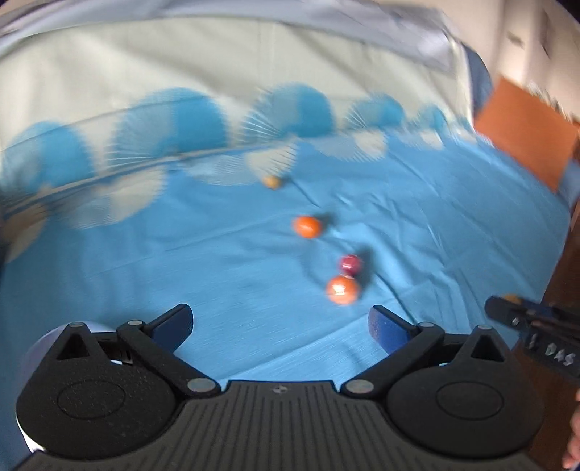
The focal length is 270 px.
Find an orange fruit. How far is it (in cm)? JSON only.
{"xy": [342, 289], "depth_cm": 33.2}
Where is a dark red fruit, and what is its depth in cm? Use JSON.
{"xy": [350, 263], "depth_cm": 36.8}
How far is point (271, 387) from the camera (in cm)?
6.0
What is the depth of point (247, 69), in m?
0.501
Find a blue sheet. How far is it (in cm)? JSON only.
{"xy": [434, 235], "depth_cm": 45.0}
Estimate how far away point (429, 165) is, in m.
0.647
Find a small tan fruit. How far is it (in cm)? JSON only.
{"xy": [271, 182], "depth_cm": 50.1}
